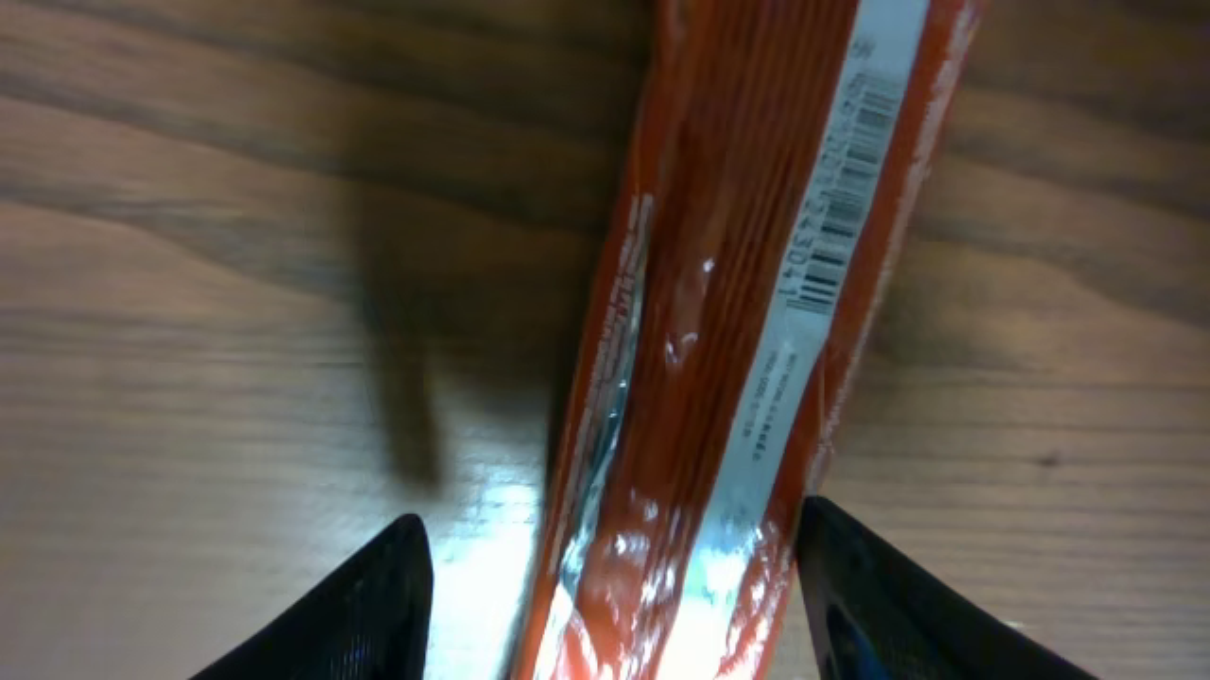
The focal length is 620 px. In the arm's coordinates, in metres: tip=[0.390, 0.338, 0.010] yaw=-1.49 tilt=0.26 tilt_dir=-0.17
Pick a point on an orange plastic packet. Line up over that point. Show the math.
Orange plastic packet: pixel (796, 97)
Going straight down, the gripper lands at: (598, 562)
Error right in the picture ≈ 0.026 m
Error up in the picture ≈ 0.069 m
Picture right, in the arm's axes = (cos(yaw), sin(yaw)) = (cos(-1.49), sin(-1.49)) = (0.081, -0.997)
Picture up, in the arm's axes = (-sin(yaw), cos(yaw)) = (0.997, 0.081)
Move = error right × picture right + error up × picture up = 0.026 × (0.081, -0.997) + 0.069 × (0.997, 0.081) = (0.071, -0.020) m
Target = tip + move = (0.390, 0.338) + (0.071, -0.020) = (0.461, 0.318) m
Length of the move = √(0.071² + (-0.020)²) = 0.074 m
Lined up before moving (within 0.02 m)? 0.074 ≥ 0.02, so no
